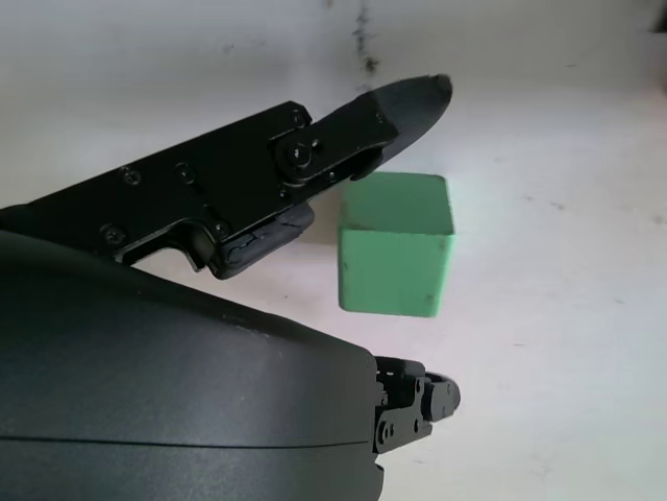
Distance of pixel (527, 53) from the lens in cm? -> 15.6
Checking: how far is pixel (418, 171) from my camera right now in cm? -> 19.5
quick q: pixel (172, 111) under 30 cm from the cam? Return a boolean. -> true
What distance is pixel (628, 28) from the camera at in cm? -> 14.6
